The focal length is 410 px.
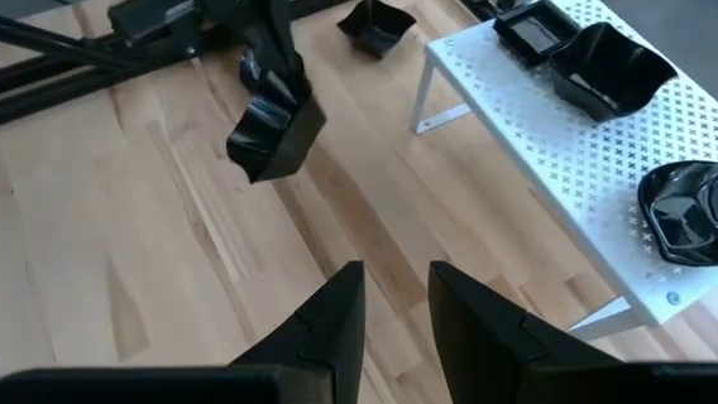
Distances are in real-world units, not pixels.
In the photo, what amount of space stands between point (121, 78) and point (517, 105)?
0.51 m

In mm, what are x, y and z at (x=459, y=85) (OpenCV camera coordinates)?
(98, -114, 401)

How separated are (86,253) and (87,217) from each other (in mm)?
45

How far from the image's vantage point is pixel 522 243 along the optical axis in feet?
1.54

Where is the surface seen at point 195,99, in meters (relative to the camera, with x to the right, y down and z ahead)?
(-0.221, -0.139, 0.558)

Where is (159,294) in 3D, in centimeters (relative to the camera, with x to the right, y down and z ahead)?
(-20.9, 9.8, 43.3)

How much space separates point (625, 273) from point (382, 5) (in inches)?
18.89

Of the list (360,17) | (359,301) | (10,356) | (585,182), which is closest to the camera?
(359,301)

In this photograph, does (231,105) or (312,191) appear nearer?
(312,191)

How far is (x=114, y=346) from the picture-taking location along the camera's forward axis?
0.41 meters

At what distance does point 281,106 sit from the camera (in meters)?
0.31

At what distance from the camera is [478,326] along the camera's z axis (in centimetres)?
7.1

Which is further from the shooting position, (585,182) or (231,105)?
(231,105)

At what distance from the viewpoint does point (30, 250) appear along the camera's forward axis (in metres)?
0.45

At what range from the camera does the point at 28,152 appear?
1.685 ft

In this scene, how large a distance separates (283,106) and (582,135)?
26.8 centimetres

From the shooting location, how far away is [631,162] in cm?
36.1

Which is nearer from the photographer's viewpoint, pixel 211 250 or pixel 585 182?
pixel 585 182

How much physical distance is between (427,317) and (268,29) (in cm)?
30.9

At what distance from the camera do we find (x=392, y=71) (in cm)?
59.0

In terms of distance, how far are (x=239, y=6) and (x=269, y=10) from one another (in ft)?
0.07

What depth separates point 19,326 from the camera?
1.360 ft

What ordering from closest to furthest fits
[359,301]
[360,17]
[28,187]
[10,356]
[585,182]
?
[359,301] → [585,182] → [10,356] → [28,187] → [360,17]
